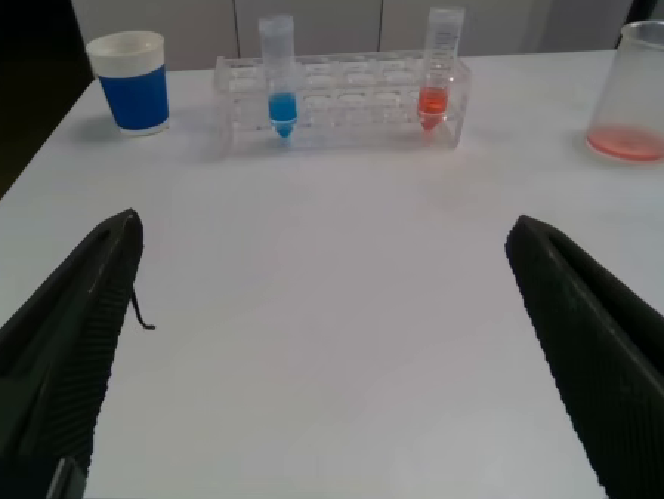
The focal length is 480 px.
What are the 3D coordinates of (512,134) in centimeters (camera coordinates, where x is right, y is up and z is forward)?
(18.4, 11.9, 51.3)

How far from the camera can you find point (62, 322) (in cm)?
7.9

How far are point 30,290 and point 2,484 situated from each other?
1.055 ft

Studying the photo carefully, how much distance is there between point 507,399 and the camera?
282 mm

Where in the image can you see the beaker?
[651,91]

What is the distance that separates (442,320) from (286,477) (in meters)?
0.14

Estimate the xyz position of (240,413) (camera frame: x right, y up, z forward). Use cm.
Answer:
(-5.2, -9.3, 26.7)

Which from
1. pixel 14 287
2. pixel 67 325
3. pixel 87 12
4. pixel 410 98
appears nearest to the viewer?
pixel 67 325

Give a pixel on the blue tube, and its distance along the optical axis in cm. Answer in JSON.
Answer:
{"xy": [281, 89], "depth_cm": 44.6}

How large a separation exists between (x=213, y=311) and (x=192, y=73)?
1.443 ft

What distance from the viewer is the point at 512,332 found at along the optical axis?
317 mm

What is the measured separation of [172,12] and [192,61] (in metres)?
0.14

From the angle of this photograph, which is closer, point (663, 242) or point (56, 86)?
point (663, 242)

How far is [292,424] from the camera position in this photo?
0.867ft

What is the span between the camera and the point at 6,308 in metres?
0.31

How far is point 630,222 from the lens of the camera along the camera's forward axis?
1.332 feet

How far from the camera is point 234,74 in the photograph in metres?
0.47

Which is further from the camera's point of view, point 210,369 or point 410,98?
point 410,98

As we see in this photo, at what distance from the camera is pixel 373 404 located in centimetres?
27.5
